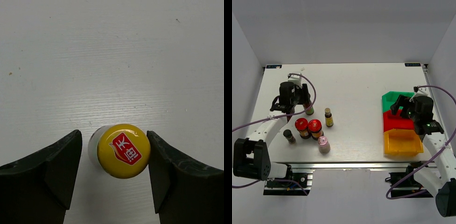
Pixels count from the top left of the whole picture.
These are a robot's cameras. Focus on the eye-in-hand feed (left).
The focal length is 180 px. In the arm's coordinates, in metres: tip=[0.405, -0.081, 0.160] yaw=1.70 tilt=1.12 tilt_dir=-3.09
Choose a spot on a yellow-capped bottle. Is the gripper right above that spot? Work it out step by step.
Yellow-capped bottle: at (123, 150)
Going straight down, the gripper lands at: (113, 134)
Offset right in the image ≈ 0.002 m
Offset up in the image ≈ -0.013 m
Image right, in the arm's axes = (cos(yaw), sin(yaw)) = (cos(1.70), sin(1.70)) = (-0.129, 0.992)
Image up, in the arm's axes = (-sin(yaw), cos(yaw)) = (-0.992, -0.129)
Move = offset right × image right + offset up × image up = 0.002 × (-0.129, 0.992) + (-0.013) × (-0.992, -0.129) = (0.013, 0.004) m
Target = tip + move = (0.405, -0.081) + (0.013, 0.004) = (0.418, -0.077) m
Distance to move = √(0.013² + 0.004²) = 0.014 m
Lined up (within 0.02 m)? 0.014 < 0.02, so yes
